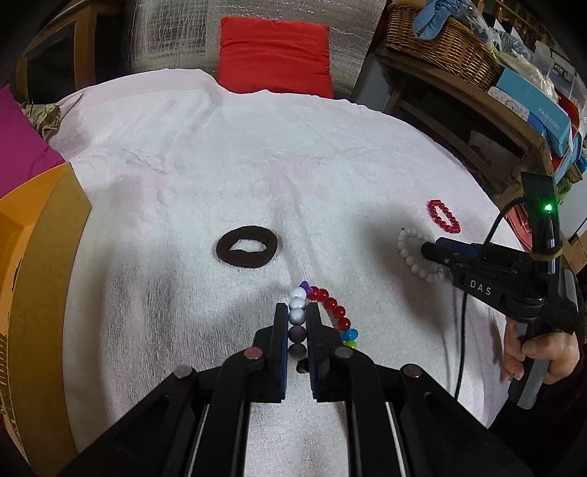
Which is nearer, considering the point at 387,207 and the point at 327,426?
the point at 327,426

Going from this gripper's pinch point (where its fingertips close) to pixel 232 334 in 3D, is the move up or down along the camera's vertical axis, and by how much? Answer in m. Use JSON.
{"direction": "down", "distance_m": 0.020}

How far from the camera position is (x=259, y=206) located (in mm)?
210

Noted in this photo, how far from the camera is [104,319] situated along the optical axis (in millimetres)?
117

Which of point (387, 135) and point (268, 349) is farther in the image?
point (387, 135)

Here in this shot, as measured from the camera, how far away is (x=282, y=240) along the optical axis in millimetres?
192

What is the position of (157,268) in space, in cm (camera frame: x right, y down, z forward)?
(-10.7, 1.3, 15.5)

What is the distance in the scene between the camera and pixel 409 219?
245 mm

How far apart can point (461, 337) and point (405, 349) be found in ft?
0.251

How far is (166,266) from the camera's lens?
0.158 metres

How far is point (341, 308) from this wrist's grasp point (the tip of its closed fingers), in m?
0.044

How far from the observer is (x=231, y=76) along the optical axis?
0.523m

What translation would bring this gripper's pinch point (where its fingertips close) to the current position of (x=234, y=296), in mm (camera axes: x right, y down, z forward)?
(-42, -3, 27)

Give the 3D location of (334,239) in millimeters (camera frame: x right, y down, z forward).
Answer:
(38, -11, 202)

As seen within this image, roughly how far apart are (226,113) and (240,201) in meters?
0.268

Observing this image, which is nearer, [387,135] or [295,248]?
[295,248]

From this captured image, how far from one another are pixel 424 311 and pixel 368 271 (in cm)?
6.6

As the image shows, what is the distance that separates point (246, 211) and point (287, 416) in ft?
0.565

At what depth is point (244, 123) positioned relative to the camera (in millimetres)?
328

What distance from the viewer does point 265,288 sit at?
165 millimetres

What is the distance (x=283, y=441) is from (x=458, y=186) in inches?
20.80

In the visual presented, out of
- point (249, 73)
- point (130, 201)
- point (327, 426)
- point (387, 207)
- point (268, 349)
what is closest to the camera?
point (268, 349)

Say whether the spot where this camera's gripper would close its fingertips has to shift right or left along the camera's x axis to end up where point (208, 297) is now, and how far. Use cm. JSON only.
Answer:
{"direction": "left", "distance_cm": 6.0}

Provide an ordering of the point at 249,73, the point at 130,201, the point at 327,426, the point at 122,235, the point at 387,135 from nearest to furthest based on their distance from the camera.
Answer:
1. the point at 327,426
2. the point at 122,235
3. the point at 130,201
4. the point at 387,135
5. the point at 249,73

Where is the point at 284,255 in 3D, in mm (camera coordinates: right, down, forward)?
(-7, 3, 184)

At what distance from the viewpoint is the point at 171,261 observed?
16.2cm

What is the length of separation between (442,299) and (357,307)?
10.0 centimetres
